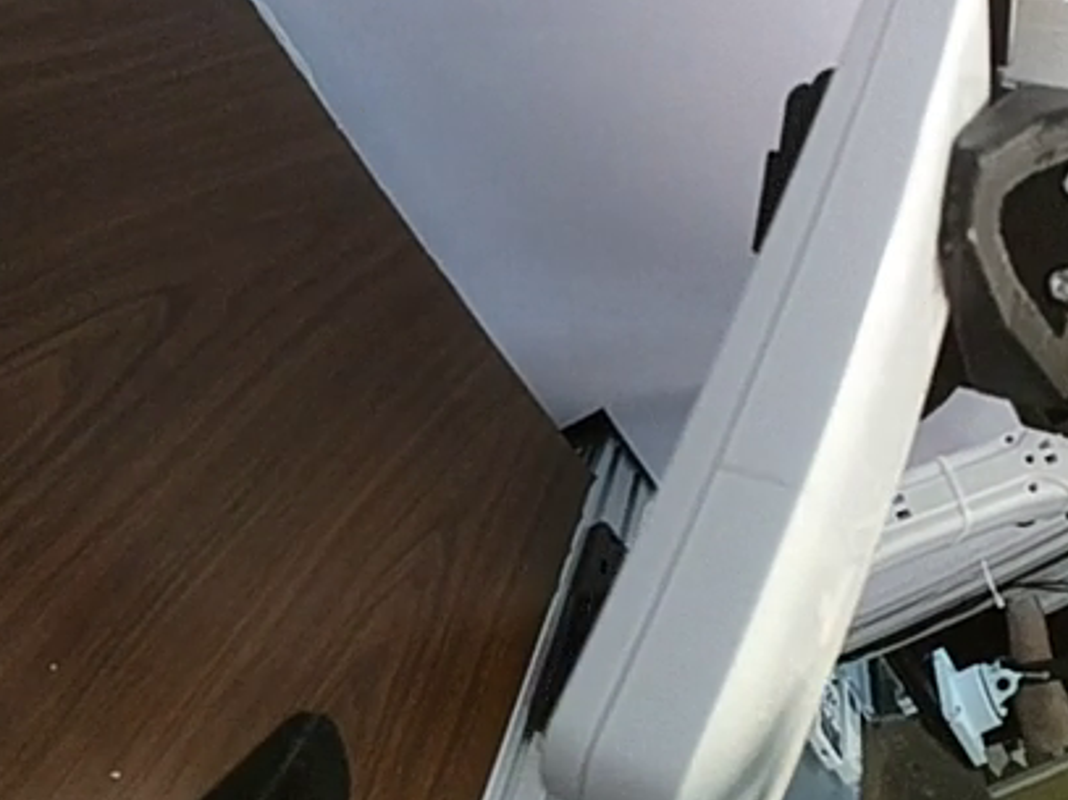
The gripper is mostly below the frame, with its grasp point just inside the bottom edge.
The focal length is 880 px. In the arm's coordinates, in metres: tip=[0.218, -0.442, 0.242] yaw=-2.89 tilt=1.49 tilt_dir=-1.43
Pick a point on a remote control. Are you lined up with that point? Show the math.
Remote control: pixel (820, 413)
Spot straight below the gripper: (601, 764)
Error right in the picture ~ -0.020 m (measured in the arm's xy plane; from this camera angle, the point appears right of the landing spot)
Error up in the picture ~ 0.016 m
Picture right, in the arm's axes = (cos(yaw), sin(yaw)) = (cos(-2.89), sin(-2.89)) = (-0.969, -0.249)
Picture up, in the arm's axes = (-sin(yaw), cos(yaw)) = (0.249, -0.969)
Move = error right * picture right + error up * picture up = -0.020 * (-0.969, -0.249) + 0.016 * (0.249, -0.969) = (0.023, -0.011) m
New position = tip + move = (0.218, -0.442) + (0.023, -0.011) = (0.241, -0.453) m
Distance to move = sqrt(0.023**2 + (-0.011)**2) = 0.025 m
Lined up (within 0.02 m)? 0.025 >= 0.02, so no
